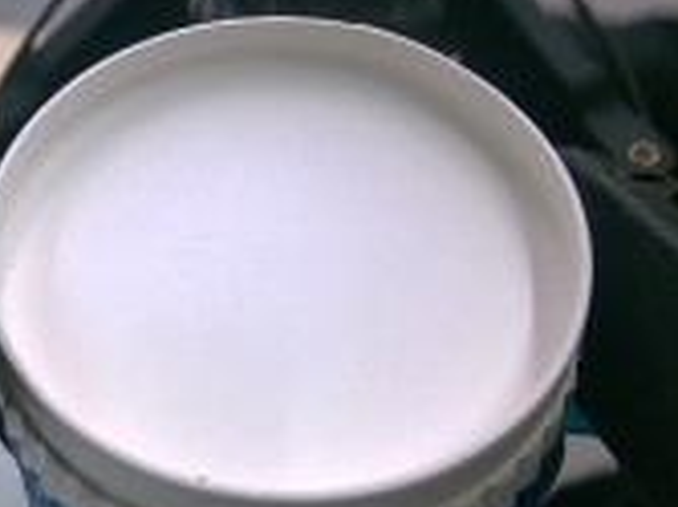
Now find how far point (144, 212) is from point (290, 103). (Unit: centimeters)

2.1 cm

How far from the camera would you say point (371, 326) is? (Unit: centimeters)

8.6 cm

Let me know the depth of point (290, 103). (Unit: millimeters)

99 mm

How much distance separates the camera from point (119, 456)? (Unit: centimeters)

7.4 cm

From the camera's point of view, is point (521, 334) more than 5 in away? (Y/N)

N

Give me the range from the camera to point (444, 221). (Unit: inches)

3.7 in

